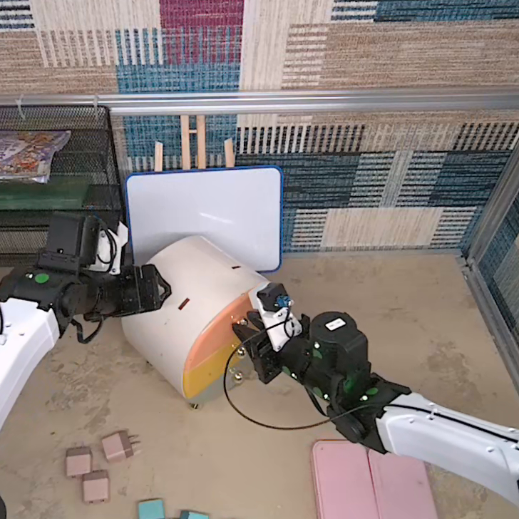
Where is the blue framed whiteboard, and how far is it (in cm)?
(240, 211), 107.0 cm
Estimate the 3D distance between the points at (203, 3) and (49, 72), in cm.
28.4
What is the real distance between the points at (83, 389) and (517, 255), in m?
0.922
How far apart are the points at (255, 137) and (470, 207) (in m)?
0.511
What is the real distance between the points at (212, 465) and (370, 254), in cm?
64.3
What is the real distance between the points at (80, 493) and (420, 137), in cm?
90.7
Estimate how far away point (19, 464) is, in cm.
93.7
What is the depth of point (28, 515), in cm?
87.7
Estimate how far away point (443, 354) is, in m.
1.063
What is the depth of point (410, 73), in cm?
94.9
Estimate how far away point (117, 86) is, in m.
0.954
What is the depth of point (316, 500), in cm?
87.3
